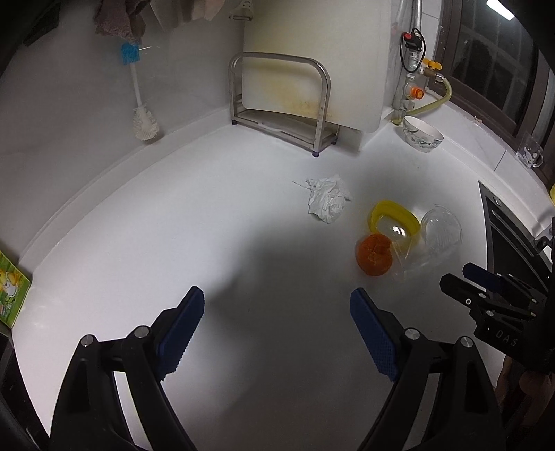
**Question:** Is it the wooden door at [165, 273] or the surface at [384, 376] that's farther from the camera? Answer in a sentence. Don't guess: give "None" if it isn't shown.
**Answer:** None

**Question:** What distance is the surface at [199, 396] from the camera at? Answer in a sentence.
**Answer:** The z-distance from the camera to the surface at [199, 396] is 138 mm.

**Question:** how far away is the surface at [299, 374] from the camera in this shot
Answer in a sentence.
**Answer:** From the viewpoint of this photo, the surface at [299, 374] is 158 mm away.

